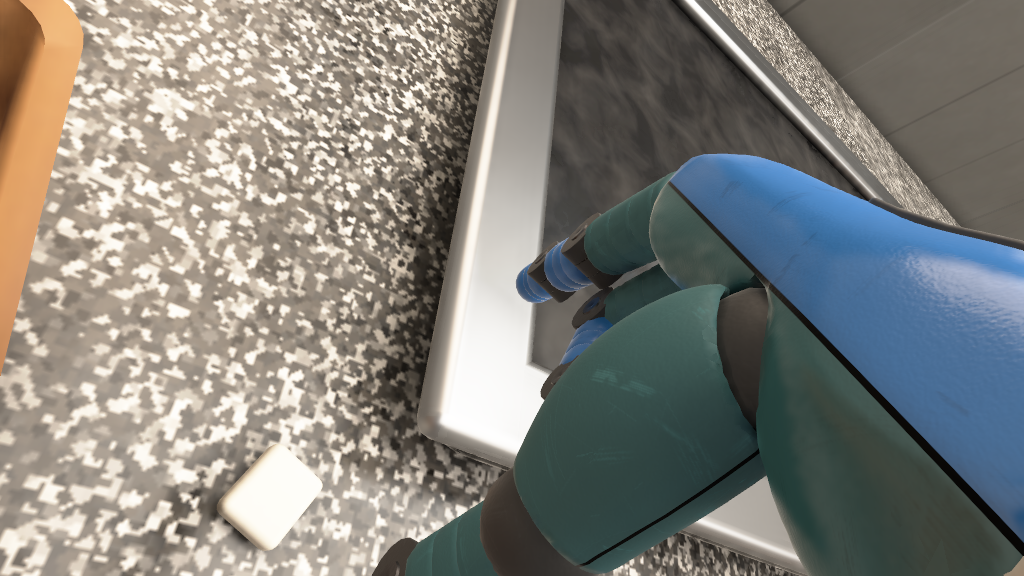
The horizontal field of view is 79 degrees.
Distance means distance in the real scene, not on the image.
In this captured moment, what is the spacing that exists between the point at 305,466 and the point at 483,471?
10.9cm

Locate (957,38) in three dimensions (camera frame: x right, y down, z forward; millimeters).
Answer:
(885, -496, 1228)

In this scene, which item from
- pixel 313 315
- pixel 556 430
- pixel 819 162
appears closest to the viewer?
pixel 556 430

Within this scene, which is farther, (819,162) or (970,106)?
(970,106)

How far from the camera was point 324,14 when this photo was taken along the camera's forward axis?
1.322 ft

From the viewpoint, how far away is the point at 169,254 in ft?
0.92

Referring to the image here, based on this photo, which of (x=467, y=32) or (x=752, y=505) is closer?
(x=752, y=505)

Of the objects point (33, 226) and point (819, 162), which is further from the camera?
point (819, 162)

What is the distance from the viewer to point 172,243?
0.28m

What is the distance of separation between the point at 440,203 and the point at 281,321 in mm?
142

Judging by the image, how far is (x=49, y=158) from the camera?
0.15m

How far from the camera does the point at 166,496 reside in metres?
0.24

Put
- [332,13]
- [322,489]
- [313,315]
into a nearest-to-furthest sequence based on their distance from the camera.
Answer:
1. [322,489]
2. [313,315]
3. [332,13]

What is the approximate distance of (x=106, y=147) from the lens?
0.28 m

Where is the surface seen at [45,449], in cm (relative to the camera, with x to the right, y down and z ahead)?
(-17.1, 5.9, 22.6)

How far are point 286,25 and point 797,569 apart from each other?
497 mm

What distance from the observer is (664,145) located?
0.58m

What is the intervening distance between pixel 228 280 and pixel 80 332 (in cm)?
6.4

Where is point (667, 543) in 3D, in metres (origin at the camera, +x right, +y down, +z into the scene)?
(0.107, 0.176, 0.427)

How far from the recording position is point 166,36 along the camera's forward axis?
32.2 cm

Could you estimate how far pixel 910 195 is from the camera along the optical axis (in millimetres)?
1393

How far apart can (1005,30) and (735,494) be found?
60.95 inches
